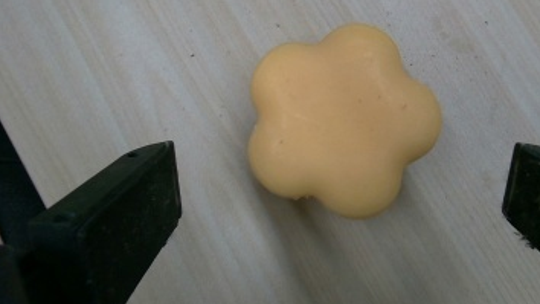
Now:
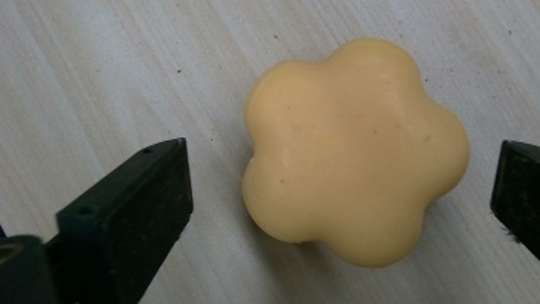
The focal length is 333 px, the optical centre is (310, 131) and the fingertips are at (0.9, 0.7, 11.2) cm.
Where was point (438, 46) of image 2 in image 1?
[422, 34]
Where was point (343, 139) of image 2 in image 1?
[333, 107]
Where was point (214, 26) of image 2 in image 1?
[223, 16]
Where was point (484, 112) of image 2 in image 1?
[462, 93]
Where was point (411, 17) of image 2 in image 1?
[397, 8]
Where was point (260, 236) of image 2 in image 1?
[262, 198]
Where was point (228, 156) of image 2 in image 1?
[235, 130]
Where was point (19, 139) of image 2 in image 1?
[52, 114]
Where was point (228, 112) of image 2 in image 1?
[235, 91]
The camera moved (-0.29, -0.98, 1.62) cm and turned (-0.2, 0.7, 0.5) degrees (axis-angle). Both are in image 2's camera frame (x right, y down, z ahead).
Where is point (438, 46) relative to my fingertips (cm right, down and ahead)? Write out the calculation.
Match in image 1: (422, 34)
Lens distortion: small
Without the rotation = (422, 34) rotated by (0.2, -0.7, -0.5) degrees = (417, 32)
Shift in x = 417 - 438 = -21 px
Pixels from centre = 417 - 310 = 107 px
Depth = (focal length × move right - pixels from centre × move ahead) / shift = (333 × (-0.29) - 107 × 1.62) / (-21) = (-96.57 - 173.34) / (-21) = -269.91 / (-21) = 12.9 cm
Right of the camera = (x - centre x) × depth / focal length = (438 - 310) × 12.9 / 333 = 5.0 cm
Down from the camera = (y - centre y) × depth / focal length = (46 - 131) × 12.9 / 333 = -3.3 cm
Offset = (right, down, depth) - fingertips = (5.0, -3.3, 12.9) - (0.9, 0.7, 11.2) = (4.1, -4.0, 1.7) cm
Would the fingertips close on that exact spot? no
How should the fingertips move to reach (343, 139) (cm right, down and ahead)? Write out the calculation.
Match in image 1: (333, 107)
Lens distortion: small
Without the rotation = (333, 107) rotated by (0.2, -0.7, -0.5) degrees = (329, 106)
Shift in y = 106 - 139 = -33 px
Pixels from centre = 106 - 131 = -25 px
Depth = (focal length × move down - pixels from centre × move ahead) / shift = (333 × (-0.98) - (-25) × 1.62) / (-33) = (-326.34 - (-40.5)) / (-33) = -285.84 / (-33) = 8.7 cm
Right of the camera = (x - centre x) × depth / focal length = (343 - 310) × 8.7 / 333 = 0.9 cm
Down from the camera = (y - centre y) × depth / focal length = (139 - 131) × 8.7 / 333 = 0.2 cm
Offset = (right, down, depth) - fingertips = (0.9, 0.2, 8.7) - (0.9, 0.7, 11.2) = (0.0, -0.5, -2.5) cm
Would the fingertips close on that exact spot? maybe
